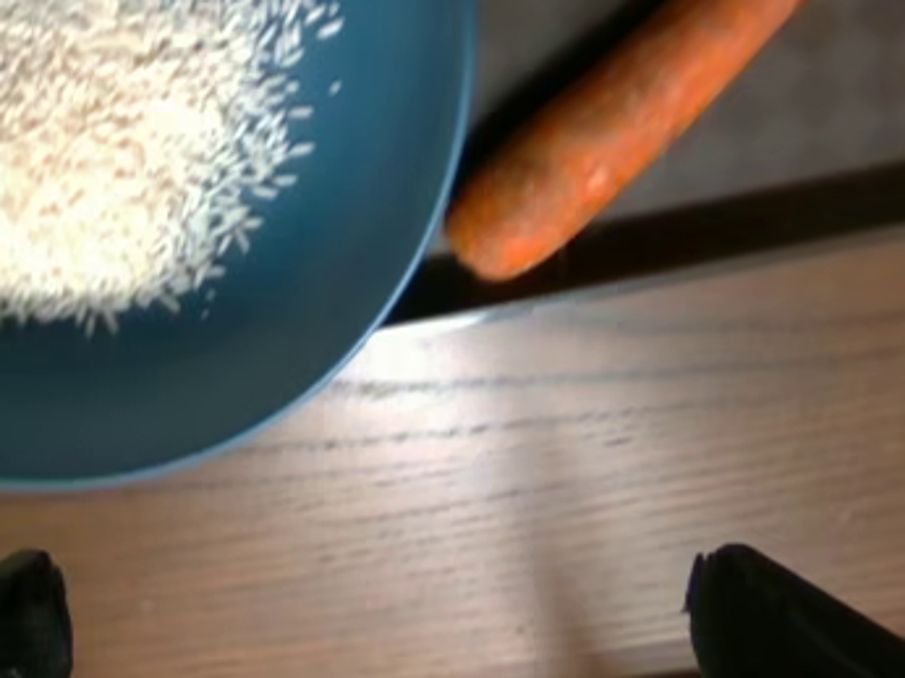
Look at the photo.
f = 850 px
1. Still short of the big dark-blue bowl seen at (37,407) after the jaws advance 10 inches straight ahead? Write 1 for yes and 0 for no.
0
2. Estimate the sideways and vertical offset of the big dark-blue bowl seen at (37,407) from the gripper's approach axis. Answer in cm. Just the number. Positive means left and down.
(8.5, 4.9)
